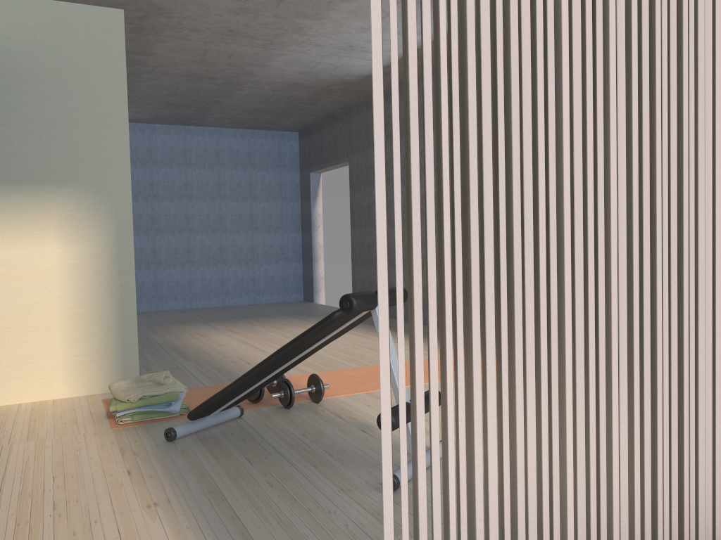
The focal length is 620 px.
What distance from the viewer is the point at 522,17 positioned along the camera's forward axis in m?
1.09

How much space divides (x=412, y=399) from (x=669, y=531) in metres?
0.71

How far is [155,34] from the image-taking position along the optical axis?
17.4 feet

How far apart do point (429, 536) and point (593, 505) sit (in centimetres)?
93

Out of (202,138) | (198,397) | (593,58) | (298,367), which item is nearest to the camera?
(593,58)

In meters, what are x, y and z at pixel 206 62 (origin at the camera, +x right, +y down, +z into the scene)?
(-1.52, -2.06, 6.17)

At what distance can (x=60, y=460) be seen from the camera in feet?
9.24

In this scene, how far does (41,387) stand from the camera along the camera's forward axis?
155 inches

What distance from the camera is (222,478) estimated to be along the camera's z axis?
2552mm

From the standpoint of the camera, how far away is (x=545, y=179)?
3.80ft

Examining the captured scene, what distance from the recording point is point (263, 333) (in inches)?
262

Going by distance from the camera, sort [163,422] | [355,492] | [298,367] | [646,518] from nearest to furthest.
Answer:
[646,518] < [355,492] < [163,422] < [298,367]

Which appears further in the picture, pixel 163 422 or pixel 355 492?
pixel 163 422

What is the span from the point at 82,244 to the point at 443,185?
3.56m

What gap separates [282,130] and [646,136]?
917 cm

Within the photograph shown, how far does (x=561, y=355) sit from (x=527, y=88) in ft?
1.62

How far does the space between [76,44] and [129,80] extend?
2.96m

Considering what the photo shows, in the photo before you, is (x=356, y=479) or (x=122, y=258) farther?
(x=122, y=258)

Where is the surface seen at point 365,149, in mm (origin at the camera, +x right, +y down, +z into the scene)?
(68, -1561, 8069)

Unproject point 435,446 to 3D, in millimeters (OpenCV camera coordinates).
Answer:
(125, 294, 1038)

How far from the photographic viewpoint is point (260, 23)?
202 inches

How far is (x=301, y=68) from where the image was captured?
648cm

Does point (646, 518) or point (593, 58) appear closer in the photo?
point (593, 58)
